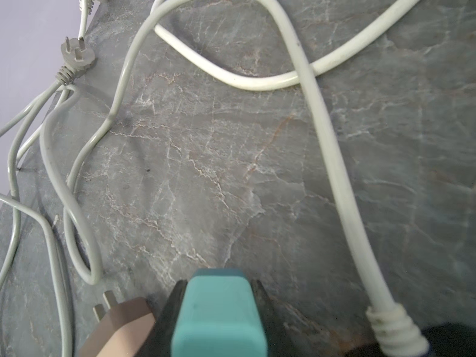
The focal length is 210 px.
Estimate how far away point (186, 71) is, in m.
0.17
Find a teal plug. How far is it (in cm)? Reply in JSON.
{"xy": [218, 334], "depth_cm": 5.7}
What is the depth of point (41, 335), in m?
0.19
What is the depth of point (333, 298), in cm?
8.9
